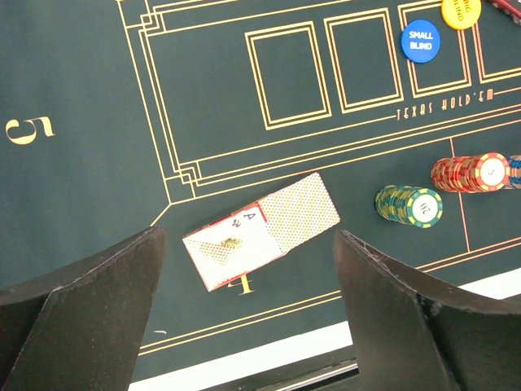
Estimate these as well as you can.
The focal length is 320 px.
Mirror this picture across its vertical midline: is the round blue button disc at (x=420, y=36) now right or left of centre? -> Left
If the next step is grabbing the round blue button disc at (x=420, y=36), which way, left or right in the camera image, should the gripper head? -> Right
